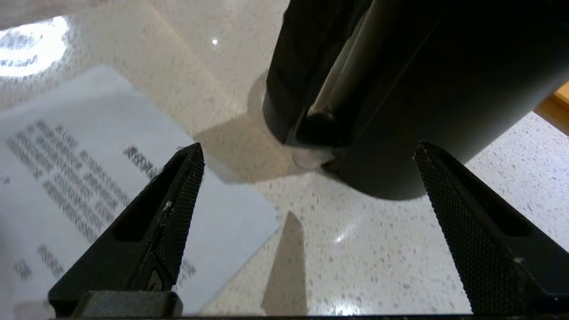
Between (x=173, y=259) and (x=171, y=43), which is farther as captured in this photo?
(x=171, y=43)

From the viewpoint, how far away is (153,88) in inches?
9.26

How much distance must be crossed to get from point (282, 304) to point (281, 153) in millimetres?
108

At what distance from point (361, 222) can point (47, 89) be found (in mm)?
260

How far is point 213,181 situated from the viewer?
208mm

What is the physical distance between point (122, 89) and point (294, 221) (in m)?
0.173

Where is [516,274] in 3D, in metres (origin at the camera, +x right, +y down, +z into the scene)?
(0.052, 0.025, 0.064)

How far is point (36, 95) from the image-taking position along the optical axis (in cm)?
21.5

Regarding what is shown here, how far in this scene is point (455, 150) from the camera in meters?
0.173

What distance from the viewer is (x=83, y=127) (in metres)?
0.210

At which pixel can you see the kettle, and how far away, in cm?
(422,80), 14.5 cm

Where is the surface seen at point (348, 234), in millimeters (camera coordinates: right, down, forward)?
(46, 51, 207)

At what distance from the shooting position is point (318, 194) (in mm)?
217

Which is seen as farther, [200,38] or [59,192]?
[200,38]

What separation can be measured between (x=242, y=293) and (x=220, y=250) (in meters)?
0.030

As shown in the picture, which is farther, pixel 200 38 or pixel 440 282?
pixel 200 38

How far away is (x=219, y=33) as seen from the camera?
0.289 metres

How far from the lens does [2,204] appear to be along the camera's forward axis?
0.180 m
